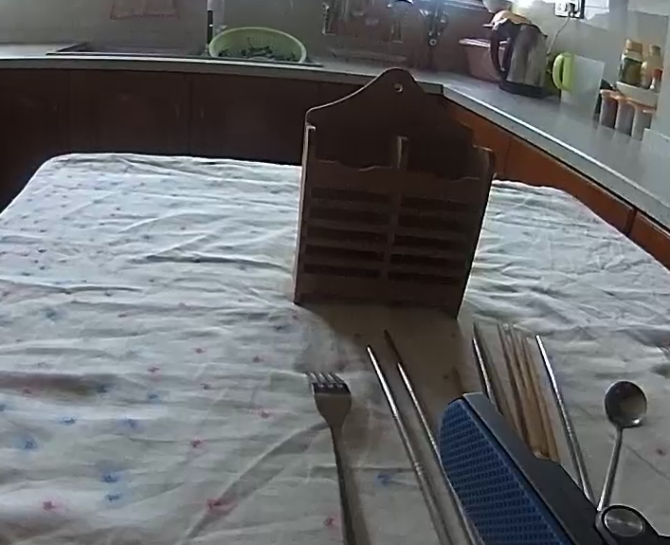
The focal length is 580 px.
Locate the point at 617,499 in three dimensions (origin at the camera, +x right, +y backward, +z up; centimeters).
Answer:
(17.7, -30.5, -13.5)

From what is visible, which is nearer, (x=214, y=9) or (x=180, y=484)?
(x=180, y=484)

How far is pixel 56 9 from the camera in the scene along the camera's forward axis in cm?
181.8

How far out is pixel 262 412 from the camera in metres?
0.34

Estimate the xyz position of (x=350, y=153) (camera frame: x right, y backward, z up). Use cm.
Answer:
(1.4, -47.4, 9.7)

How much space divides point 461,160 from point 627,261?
12.56 inches

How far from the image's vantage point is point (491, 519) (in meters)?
0.09

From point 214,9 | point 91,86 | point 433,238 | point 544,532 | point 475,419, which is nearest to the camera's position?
point 544,532

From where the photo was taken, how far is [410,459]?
0.32 metres

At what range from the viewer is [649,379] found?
0.43 m

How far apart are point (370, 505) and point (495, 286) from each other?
0.31m

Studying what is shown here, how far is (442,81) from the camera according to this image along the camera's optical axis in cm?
169.6

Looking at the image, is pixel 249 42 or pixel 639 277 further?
pixel 249 42

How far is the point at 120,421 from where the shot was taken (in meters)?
0.31

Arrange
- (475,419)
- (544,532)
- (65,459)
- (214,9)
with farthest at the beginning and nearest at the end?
(214,9) → (65,459) → (475,419) → (544,532)

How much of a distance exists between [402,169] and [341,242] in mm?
73

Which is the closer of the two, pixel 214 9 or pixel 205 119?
pixel 205 119

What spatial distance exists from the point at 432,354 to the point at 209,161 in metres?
0.48

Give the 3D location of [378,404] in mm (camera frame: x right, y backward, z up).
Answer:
(30, -365, -83)

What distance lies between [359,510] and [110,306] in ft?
0.80

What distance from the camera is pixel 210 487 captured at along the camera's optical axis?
0.910ft

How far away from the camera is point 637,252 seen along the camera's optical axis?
2.263 feet

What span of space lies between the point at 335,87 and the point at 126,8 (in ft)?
2.95
